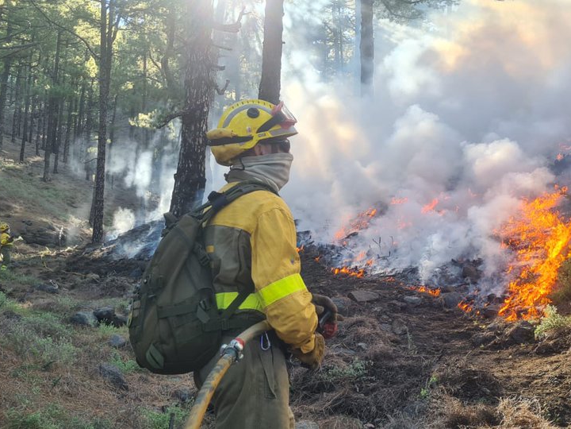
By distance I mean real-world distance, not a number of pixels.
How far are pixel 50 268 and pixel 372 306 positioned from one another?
939cm

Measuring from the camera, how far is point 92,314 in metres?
8.04

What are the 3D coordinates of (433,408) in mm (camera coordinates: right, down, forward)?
(1211, 1586, 4479)

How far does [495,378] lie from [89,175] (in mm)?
35006

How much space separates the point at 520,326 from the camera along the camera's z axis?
6.16 meters

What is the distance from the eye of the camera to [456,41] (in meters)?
18.2

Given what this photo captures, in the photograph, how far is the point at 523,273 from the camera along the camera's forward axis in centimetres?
793

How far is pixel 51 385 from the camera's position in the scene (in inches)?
178

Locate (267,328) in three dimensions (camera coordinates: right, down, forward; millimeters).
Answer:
(-78, 517, 2540)

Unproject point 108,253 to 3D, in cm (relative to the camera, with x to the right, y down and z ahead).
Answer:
(-488, 109, 1581)

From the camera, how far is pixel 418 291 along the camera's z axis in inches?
356

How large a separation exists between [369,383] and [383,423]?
79 centimetres

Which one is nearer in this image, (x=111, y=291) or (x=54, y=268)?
(x=111, y=291)

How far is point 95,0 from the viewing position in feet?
54.1

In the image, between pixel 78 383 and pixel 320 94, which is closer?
pixel 78 383

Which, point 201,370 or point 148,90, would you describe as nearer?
point 201,370

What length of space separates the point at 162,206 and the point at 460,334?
29067mm

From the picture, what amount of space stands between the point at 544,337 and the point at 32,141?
140ft

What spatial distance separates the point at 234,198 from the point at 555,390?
346 cm

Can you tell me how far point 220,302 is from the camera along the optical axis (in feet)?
8.41

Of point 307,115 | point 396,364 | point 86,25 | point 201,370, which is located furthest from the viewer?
point 86,25

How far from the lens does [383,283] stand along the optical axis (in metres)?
9.71

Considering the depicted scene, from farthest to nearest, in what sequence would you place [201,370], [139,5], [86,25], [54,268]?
[86,25]
[139,5]
[54,268]
[201,370]
